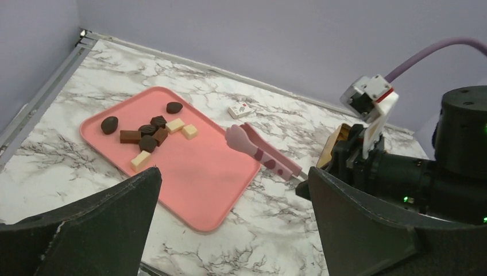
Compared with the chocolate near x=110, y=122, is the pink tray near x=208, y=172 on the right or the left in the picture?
Right

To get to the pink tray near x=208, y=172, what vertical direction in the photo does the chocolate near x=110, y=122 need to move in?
Down

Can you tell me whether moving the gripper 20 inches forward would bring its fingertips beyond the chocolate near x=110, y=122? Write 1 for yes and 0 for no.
1

